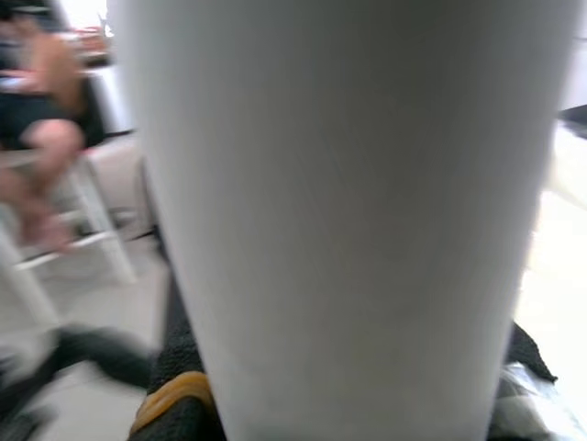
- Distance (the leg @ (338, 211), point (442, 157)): 1.2 cm
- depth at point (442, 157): 3.8 cm
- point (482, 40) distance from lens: 3.6 cm
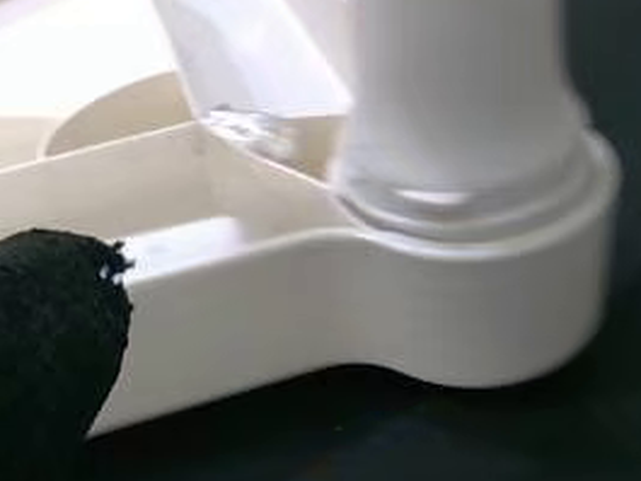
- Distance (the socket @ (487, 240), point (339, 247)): 2.7 cm
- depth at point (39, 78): 30.8 cm
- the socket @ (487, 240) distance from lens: 17.0 cm
